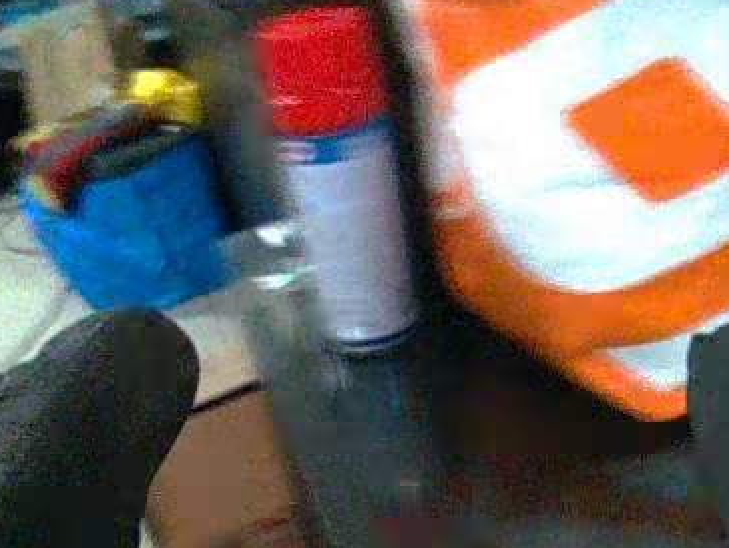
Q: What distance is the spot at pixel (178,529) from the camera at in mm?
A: About 879 mm from the camera.
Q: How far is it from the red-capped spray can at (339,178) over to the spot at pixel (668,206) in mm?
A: Around 166 mm.
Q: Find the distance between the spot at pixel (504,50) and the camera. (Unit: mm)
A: The camera is 324 mm from the spot at pixel (504,50).
